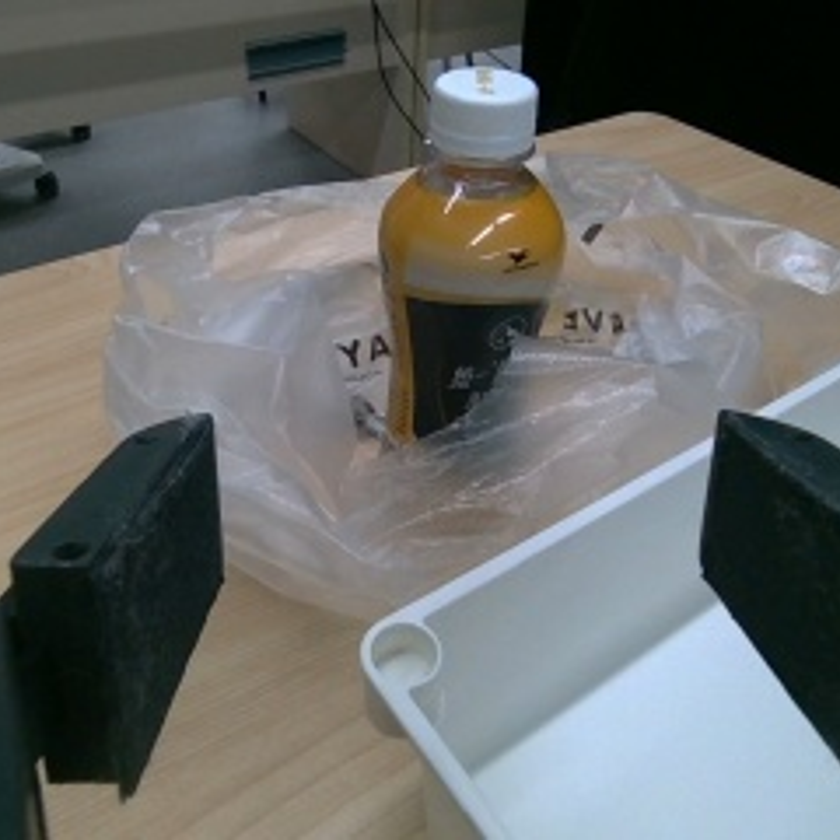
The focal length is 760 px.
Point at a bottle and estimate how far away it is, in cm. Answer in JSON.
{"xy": [470, 218], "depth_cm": 21.8}
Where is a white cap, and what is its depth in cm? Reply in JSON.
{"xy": [484, 99], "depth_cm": 20.3}
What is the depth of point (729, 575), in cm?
9.4
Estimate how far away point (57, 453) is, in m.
0.332
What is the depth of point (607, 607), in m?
0.235
